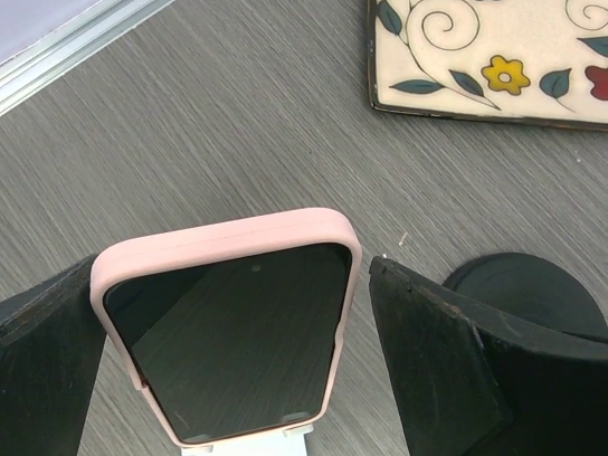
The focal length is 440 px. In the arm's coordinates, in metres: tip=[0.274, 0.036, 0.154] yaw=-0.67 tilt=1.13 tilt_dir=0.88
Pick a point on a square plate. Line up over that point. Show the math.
Square plate: at (485, 34)
Where the gripper would land: (241, 271)
Gap right in the image ≈ 0.181 m
Gap up in the image ≈ 0.190 m
Image right, in the arm's axes = (cos(yaw), sin(yaw)) = (cos(-0.67), sin(-0.67)) = (0.784, -0.621)
Image up, in the arm's axes = (-sin(yaw), cos(yaw)) = (0.621, 0.784)
Move = gap right * image right + gap up * image up = 0.181 * (0.784, -0.621) + 0.190 * (0.621, 0.784) = (0.260, 0.037) m
New position = tip + move = (0.274, 0.036) + (0.260, 0.037) = (0.534, 0.073) m
Distance to move = sqrt(0.260^2 + 0.037^2) = 0.263 m
Lined up already (within 0.02 m)? 0.263 >= 0.02, so no
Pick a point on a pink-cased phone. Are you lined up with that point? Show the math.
Pink-cased phone: at (157, 254)
Where the gripper would land: (241, 271)
Gap right in the image ≈ -0.022 m
Gap up in the image ≈ -0.001 m
Image right, in the arm's axes = (cos(yaw), sin(yaw)) = (cos(-0.67), sin(-0.67)) = (0.784, -0.621)
Image up, in the arm's axes = (-sin(yaw), cos(yaw)) = (0.621, 0.784)
Move = gap right * image right + gap up * image up = -0.022 * (0.784, -0.621) + (-0.001) * (0.621, 0.784) = (-0.018, 0.013) m
New position = tip + move = (0.274, 0.036) + (-0.018, 0.013) = (0.256, 0.049) m
Distance to move = sqrt((-0.018)^2 + 0.013^2) = 0.022 m
Lined up (within 0.02 m)? 0.022 >= 0.02, so no
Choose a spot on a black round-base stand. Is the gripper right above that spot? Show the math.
Black round-base stand: at (522, 285)
Where the gripper would land: (241, 271)
Gap right in the image ≈ 0.181 m
Gap up in the image ≈ 0.008 m (measured in the arm's xy plane; from this camera angle, the point appears below the landing spot)
Image right, in the arm's axes = (cos(yaw), sin(yaw)) = (cos(-0.67), sin(-0.67)) = (0.784, -0.621)
Image up, in the arm's axes = (-sin(yaw), cos(yaw)) = (0.621, 0.784)
Move = gap right * image right + gap up * image up = 0.181 * (0.784, -0.621) + 0.008 * (0.621, 0.784) = (0.147, -0.106) m
New position = tip + move = (0.274, 0.036) + (0.147, -0.106) = (0.421, -0.070) m
Distance to move = sqrt(0.147^2 + (-0.106)^2) = 0.181 m
Lined up (within 0.02 m)? 0.181 >= 0.02, so no
